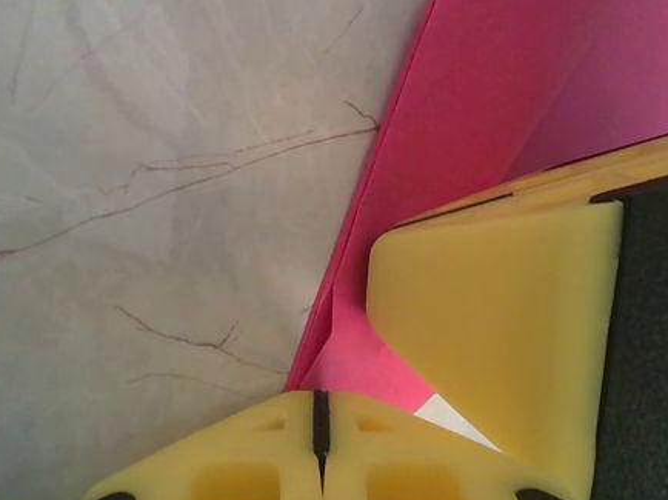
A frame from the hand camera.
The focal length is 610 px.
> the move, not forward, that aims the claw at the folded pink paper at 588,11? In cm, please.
Right by 5.4 cm; up by 5.3 cm
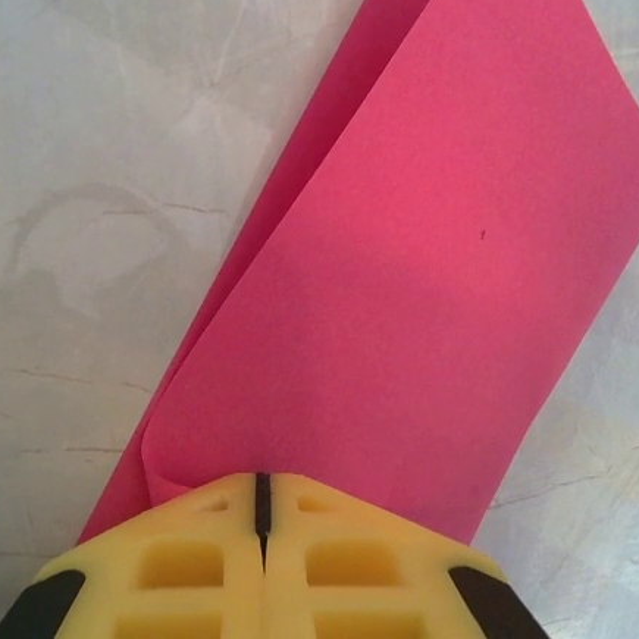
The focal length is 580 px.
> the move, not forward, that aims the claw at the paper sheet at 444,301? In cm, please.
Right by 3.4 cm; up by 2.3 cm
